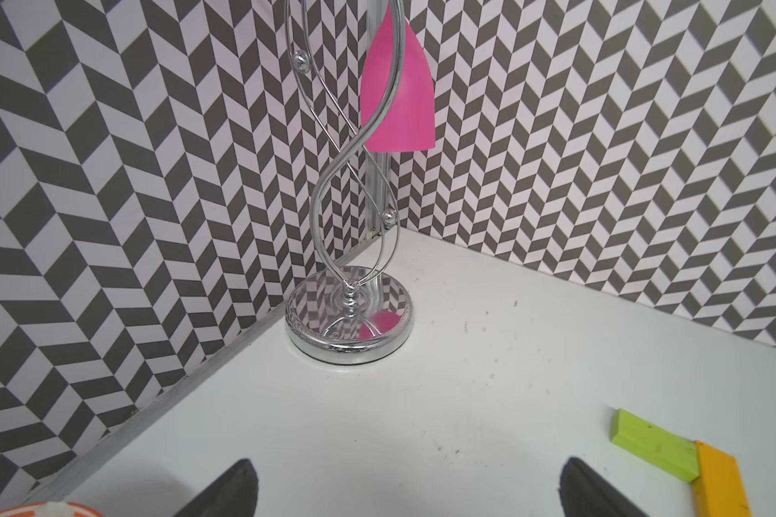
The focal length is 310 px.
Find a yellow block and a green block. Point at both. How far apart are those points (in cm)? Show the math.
Yellow block: pixel (720, 497), depth ≈ 23.0 cm
Green block: pixel (668, 451), depth ≈ 25.6 cm
Difference in the image plane ≈ 2.7 cm
Depth difference = 25.6 − 23.0 = 2.6 cm
Distance = √(difference in the image plane² + depth difference²) = √(2.7² + 2.6²) = 3.7 cm
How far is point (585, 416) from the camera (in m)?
0.294
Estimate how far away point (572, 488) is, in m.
0.083
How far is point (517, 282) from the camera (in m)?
0.456
